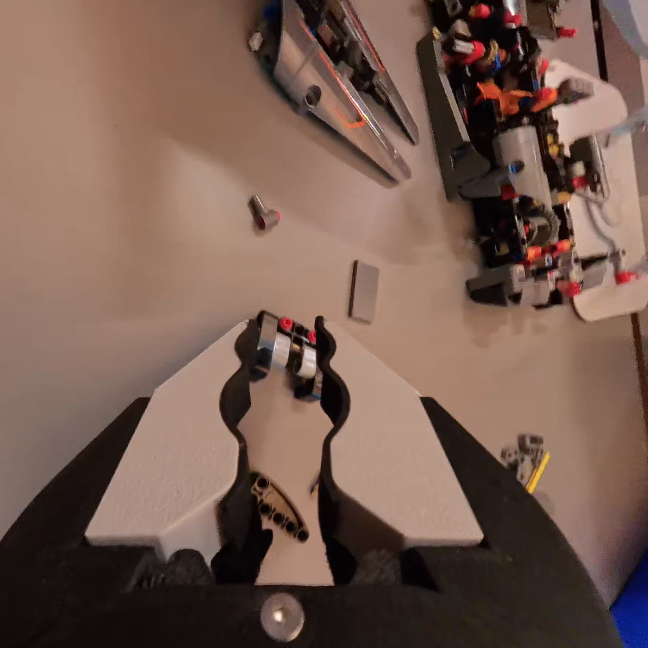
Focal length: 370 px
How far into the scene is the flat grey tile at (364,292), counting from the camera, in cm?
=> 20.8 cm
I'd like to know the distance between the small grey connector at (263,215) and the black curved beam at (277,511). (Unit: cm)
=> 13.3 cm
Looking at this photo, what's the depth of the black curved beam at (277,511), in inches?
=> 6.2 in
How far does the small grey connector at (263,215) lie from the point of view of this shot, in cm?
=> 17.3 cm
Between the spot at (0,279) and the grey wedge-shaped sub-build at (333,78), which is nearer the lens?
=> The spot at (0,279)
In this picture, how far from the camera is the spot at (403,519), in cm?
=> 6.5 cm
